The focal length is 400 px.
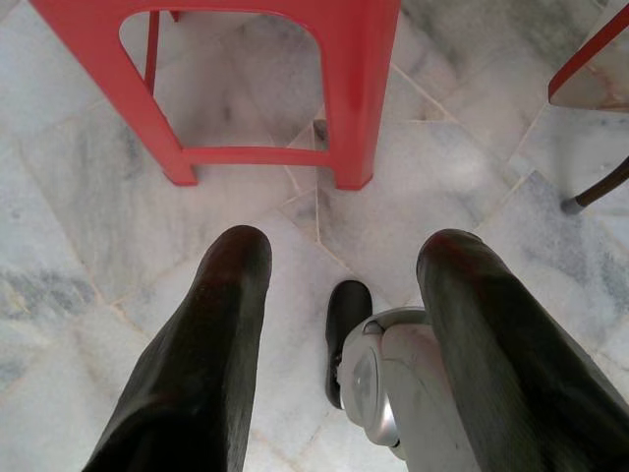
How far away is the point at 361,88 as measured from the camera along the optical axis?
0.353m

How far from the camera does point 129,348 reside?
25.11 inches

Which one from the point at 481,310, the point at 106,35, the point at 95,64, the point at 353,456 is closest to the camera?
the point at 481,310

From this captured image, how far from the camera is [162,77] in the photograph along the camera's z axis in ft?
2.232

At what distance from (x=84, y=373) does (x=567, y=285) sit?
793 millimetres

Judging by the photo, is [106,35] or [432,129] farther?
[432,129]

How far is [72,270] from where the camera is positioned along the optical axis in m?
0.651

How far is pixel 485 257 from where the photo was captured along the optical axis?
0.088 metres

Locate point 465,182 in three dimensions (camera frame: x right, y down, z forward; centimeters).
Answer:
(25.2, -9.1, 66.4)

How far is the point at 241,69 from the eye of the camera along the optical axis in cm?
67.8

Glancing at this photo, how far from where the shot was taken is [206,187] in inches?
26.08

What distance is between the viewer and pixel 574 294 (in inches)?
25.39

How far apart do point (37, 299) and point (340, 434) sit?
0.532 meters

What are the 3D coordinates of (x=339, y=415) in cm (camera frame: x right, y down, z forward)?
(3.9, 28.0, 62.5)

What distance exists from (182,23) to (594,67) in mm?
623

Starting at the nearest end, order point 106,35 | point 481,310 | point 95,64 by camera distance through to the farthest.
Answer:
point 481,310
point 106,35
point 95,64

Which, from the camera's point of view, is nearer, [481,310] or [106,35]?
[481,310]

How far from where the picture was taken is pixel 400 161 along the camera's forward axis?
667mm

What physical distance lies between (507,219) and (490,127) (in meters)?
0.160

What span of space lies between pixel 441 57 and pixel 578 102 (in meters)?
0.330

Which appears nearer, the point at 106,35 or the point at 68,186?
the point at 106,35

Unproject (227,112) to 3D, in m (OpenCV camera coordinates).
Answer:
(-0.146, -0.209, 0.673)

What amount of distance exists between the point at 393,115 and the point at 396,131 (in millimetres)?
28
